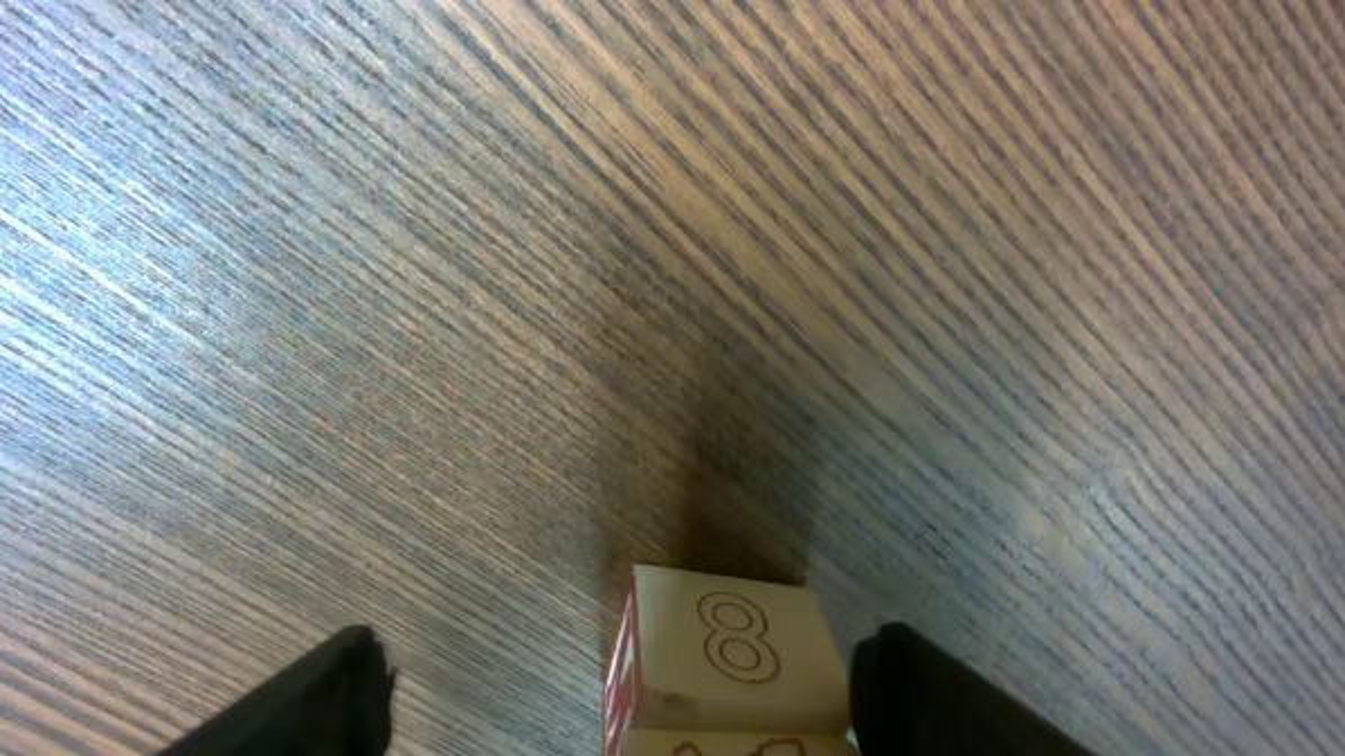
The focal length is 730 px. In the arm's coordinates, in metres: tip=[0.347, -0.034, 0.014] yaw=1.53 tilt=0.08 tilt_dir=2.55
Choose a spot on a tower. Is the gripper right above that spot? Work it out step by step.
Tower: at (732, 676)
Spot straight below the gripper: (621, 614)
Offset right in the picture ≈ 0.015 m
Offset up in the picture ≈ -0.005 m
Picture right, in the arm's axes = (cos(yaw), sin(yaw)) = (cos(1.53), sin(1.53)) = (0.041, 0.999)
Picture up, in the arm's axes = (-sin(yaw), cos(yaw)) = (-0.999, 0.041)
Move = offset right × picture right + offset up × picture up = 0.015 × (0.041, 0.999) + (-0.005) × (-0.999, 0.041) = (0.006, 0.015) m
Goal = tip + move = (0.347, -0.034) + (0.006, 0.015) = (0.353, -0.019) m
Length of the move = √(0.006² + 0.015²) = 0.016 m
Lined up (within 0.02 m)? 0.016 < 0.02, so yes
